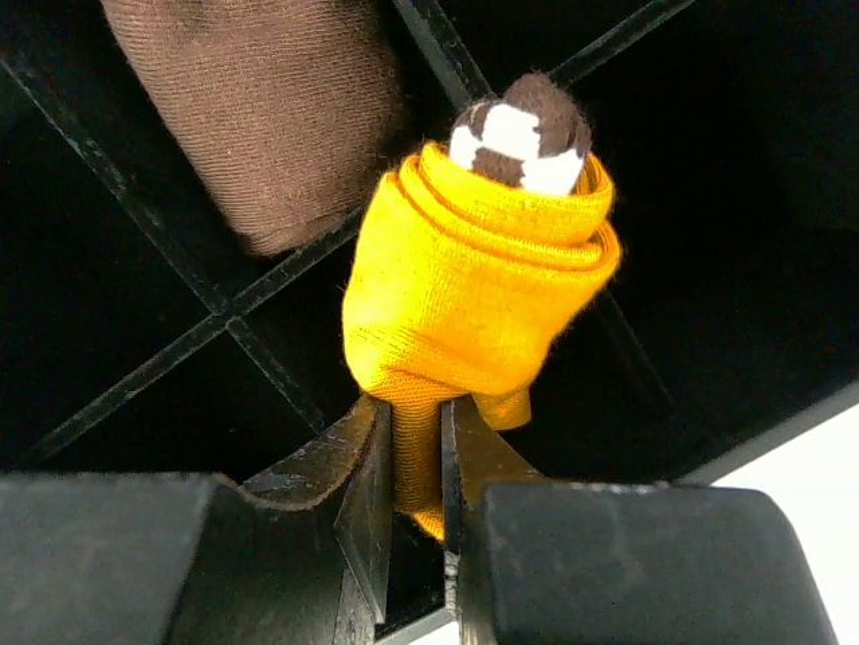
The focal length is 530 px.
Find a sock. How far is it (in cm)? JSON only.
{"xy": [475, 268], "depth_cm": 9.4}
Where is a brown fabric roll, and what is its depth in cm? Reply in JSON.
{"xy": [275, 93], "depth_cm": 11.7}
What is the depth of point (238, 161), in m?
0.12
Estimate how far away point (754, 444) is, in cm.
11.3
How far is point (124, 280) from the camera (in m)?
0.17
